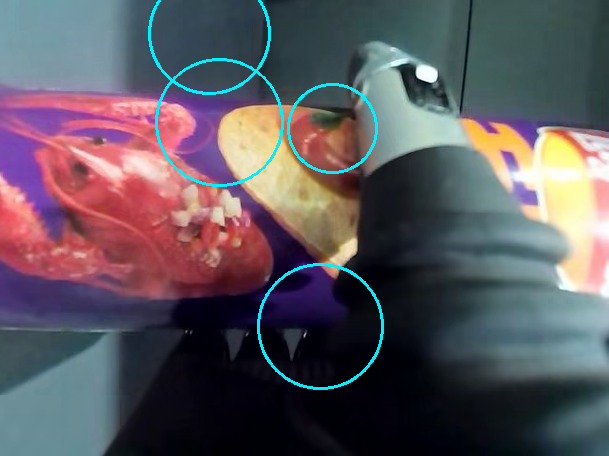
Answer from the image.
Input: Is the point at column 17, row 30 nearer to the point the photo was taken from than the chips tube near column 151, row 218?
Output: no
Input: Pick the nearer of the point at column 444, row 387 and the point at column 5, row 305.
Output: the point at column 444, row 387
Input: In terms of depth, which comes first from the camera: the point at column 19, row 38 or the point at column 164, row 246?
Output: the point at column 164, row 246
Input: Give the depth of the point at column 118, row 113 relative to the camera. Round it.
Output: 0.08 m
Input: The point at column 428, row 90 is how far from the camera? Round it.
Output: 0.07 m
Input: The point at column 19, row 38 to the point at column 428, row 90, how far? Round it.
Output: 0.14 m
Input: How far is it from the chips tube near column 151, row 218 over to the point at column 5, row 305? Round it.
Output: 0.04 m
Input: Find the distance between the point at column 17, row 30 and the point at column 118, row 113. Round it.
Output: 0.07 m
